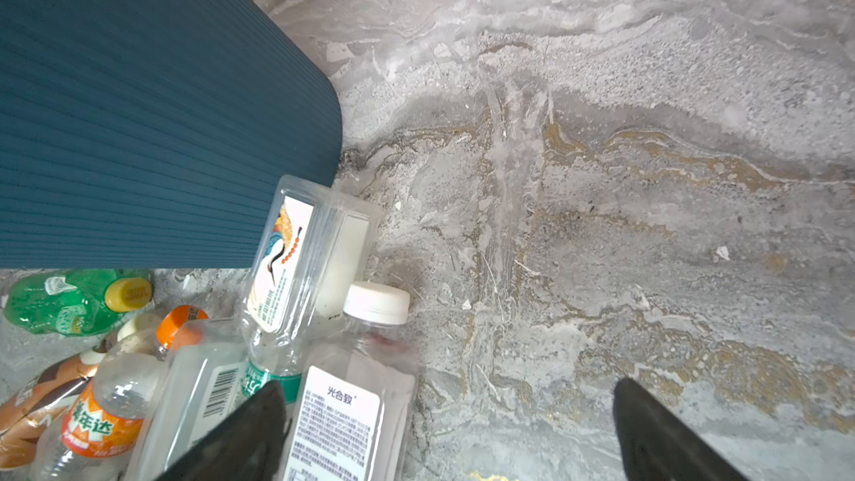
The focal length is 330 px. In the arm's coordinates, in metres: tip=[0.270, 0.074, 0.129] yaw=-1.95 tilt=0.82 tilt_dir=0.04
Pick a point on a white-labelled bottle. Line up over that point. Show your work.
White-labelled bottle: at (340, 431)
Spot straight below the gripper: (522, 350)
Error right in the picture ≈ -0.097 m
Error up in the picture ≈ -0.040 m
Picture right, in the arm's axes = (cos(yaw), sin(yaw)) = (cos(-1.95), sin(-1.95)) = (-0.370, -0.929)
Picture up, in the arm's axes = (-sin(yaw), cos(yaw)) = (0.929, -0.370)
Move = error right × picture right + error up × picture up = -0.097 × (-0.370, -0.929) + (-0.040) × (0.929, -0.370) = (-0.001, 0.105) m
Goal = tip + move = (0.270, 0.074) + (-0.001, 0.105) = (0.269, 0.179) m
Length of the move = √((-0.001)² + 0.105²) = 0.105 m
Lined up already (within 0.02 m)? 0.105 ≥ 0.02, so no
